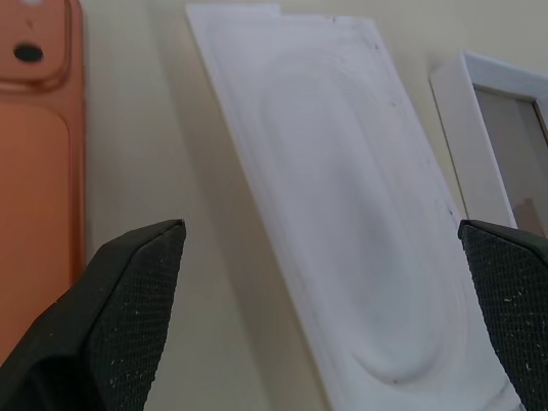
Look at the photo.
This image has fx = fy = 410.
Who is nearer to the camera, the spot at pixel x=84, y=87 or the spot at pixel x=169, y=274? Tell me briefly. The spot at pixel x=169, y=274 is closer to the camera.
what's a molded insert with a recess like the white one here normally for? Holding a product in its packaging
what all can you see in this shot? An orange phone or phone case, a white molded tray, part of an open white box, and two black gripper fingers on a pale surface.
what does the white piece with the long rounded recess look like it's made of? Thin molded plastic or pulp
